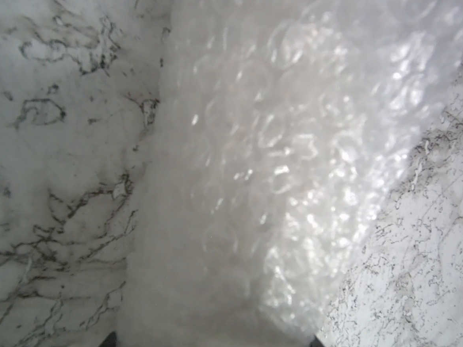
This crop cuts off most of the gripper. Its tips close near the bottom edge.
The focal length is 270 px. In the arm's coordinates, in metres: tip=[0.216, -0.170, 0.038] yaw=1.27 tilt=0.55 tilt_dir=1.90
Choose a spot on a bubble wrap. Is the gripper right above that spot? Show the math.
Bubble wrap: at (316, 46)
Spot straight below the gripper: (173, 301)
Offset right in the picture ≈ 0.011 m
Offset up in the picture ≈ 0.085 m
Picture right, in the arm's axes = (cos(yaw), sin(yaw)) = (cos(1.27), sin(1.27)) = (0.296, 0.955)
Picture up, in the arm's axes = (-sin(yaw), cos(yaw)) = (-0.955, 0.296)
Move = offset right × picture right + offset up × picture up = 0.011 × (0.296, 0.955) + 0.085 × (-0.955, 0.296) = (-0.078, 0.036) m
New position = tip + move = (0.216, -0.170) + (-0.078, 0.036) = (0.138, -0.134) m
Distance to move = √((-0.078)² + 0.036²) = 0.086 m
Lined up (within 0.02 m)? 0.086 ≥ 0.02, so no
